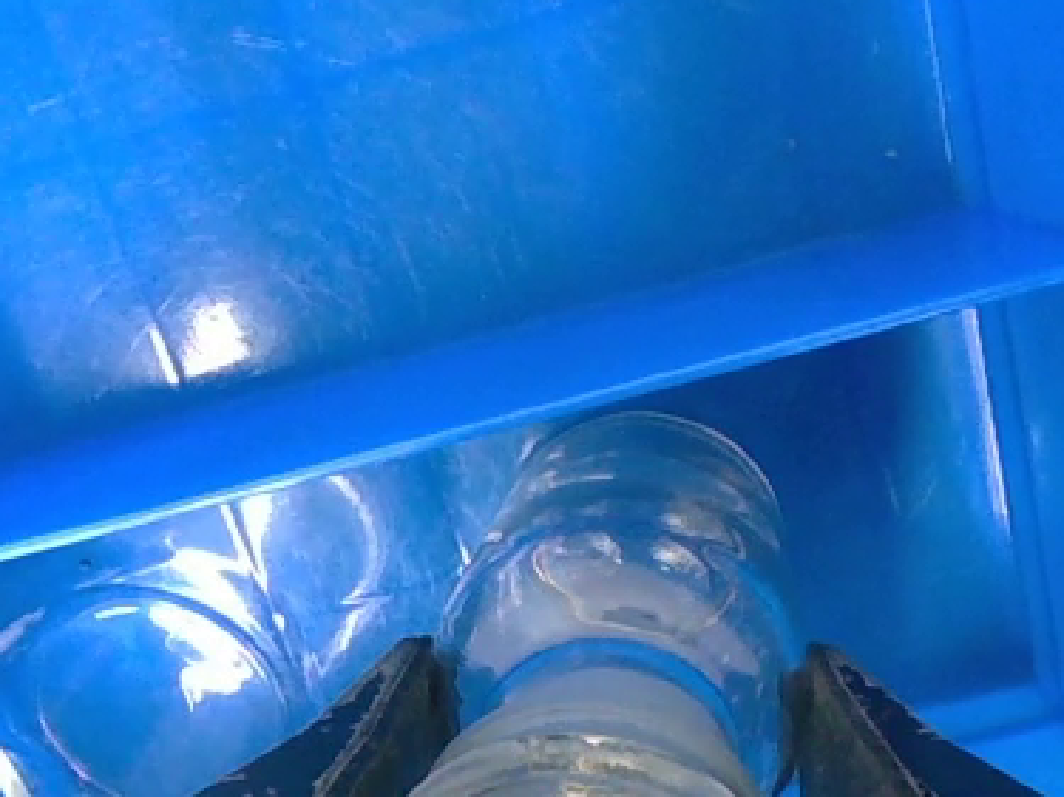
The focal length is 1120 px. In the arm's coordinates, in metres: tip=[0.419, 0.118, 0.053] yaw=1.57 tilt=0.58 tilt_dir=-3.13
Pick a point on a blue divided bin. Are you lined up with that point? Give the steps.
Blue divided bin: at (174, 171)
Spot straight below the gripper: (622, 670)
Error right in the picture ≈ -0.066 m
Error up in the picture ≈ 0.066 m
Picture right, in the arm's axes = (cos(yaw), sin(yaw)) = (cos(1.57), sin(1.57)) = (0.001, 1.000)
Picture up, in the arm's axes = (-sin(yaw), cos(yaw)) = (-1.000, 0.001)
Move = error right × picture right + error up × picture up = -0.066 × (0.001, 1.000) + 0.066 × (-1.000, 0.001) = (-0.066, -0.066) m
Target = tip + move = (0.419, 0.118) + (-0.066, -0.066) = (0.353, 0.052) m
Distance to move = √((-0.066)² + (-0.066)²) = 0.093 m
Lined up (within 0.02 m)? 0.093 ≥ 0.02, so no
